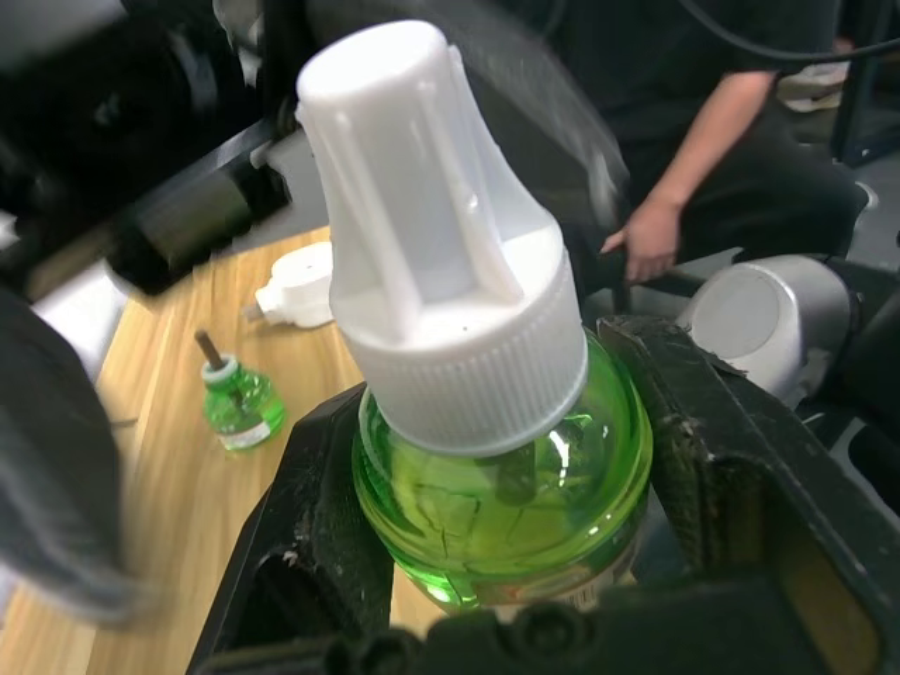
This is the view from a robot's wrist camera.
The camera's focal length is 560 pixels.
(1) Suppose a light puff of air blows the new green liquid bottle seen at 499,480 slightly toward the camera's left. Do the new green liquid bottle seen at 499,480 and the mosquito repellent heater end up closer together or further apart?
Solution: closer together
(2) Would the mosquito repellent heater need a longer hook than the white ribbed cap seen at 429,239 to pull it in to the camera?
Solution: yes
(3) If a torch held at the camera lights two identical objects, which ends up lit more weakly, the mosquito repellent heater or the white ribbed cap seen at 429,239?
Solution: the mosquito repellent heater
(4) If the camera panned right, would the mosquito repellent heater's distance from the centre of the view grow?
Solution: yes
